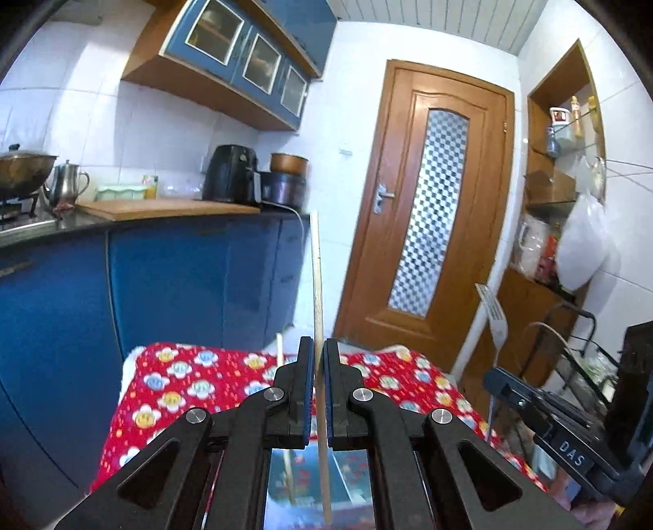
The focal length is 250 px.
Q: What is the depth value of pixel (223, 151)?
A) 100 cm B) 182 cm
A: A)
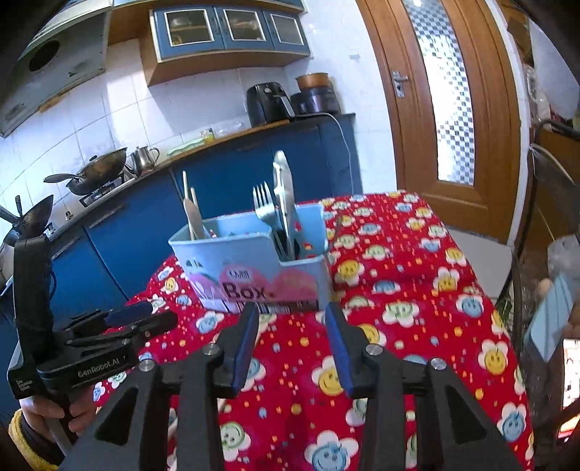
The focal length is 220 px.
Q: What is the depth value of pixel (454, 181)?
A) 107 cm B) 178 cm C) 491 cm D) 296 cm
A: A)
